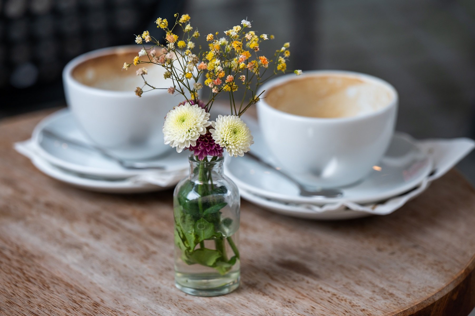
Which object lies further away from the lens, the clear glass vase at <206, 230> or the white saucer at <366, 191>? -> white saucer
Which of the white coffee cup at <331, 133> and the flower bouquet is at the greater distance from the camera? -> white coffee cup
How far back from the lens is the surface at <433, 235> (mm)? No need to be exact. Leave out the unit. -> 600
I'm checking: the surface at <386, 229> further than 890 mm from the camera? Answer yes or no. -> No.
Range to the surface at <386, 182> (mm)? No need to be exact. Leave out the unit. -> 641
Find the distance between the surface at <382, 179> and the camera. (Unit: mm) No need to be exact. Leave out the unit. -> 647
